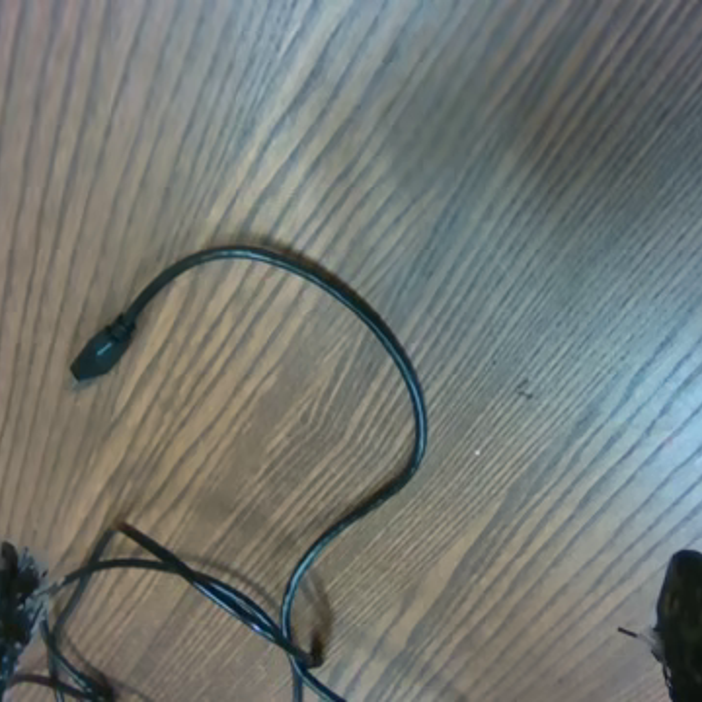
- How far is the black plug from me, looking through this camera? Tell me briefly.
- Approximately 27.2 centimeters.
- Where is the black plug left-right relative to the gripper fingers, and how far? Answer in a sentence.
- I'd say 10.7 centimeters left.
